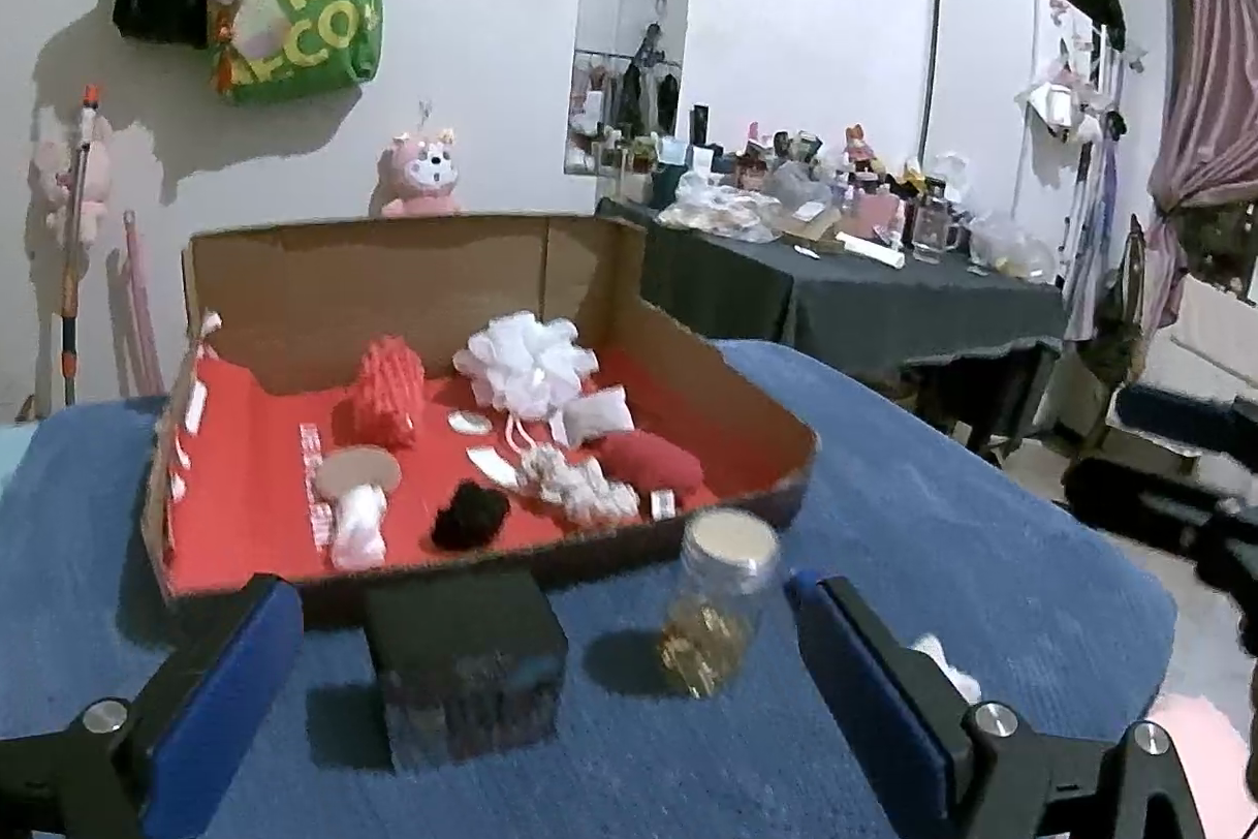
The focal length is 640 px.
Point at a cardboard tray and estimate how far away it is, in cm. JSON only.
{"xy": [760, 407], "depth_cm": 38.9}
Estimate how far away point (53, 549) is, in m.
0.287
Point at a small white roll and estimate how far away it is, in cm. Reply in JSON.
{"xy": [356, 526], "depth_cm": 31.2}
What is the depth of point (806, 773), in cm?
21.8
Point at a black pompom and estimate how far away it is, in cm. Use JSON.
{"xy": [468, 519], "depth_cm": 32.2}
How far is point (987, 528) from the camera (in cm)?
37.8
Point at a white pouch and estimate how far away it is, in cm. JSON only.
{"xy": [600, 411], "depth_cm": 45.4}
